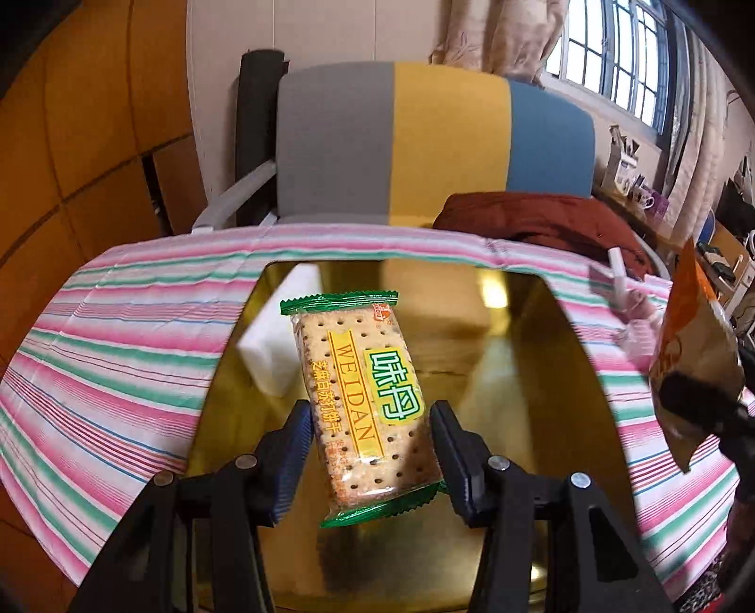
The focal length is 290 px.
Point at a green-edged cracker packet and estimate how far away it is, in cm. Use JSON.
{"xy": [363, 401], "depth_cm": 11.5}
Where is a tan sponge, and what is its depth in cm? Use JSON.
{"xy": [453, 306], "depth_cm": 18.4}
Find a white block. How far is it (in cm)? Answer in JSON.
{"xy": [273, 358], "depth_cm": 19.1}
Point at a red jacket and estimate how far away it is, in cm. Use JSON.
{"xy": [543, 222], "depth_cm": 42.2}
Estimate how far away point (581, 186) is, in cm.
75.7
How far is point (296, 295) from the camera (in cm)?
21.3
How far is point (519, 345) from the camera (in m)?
0.260
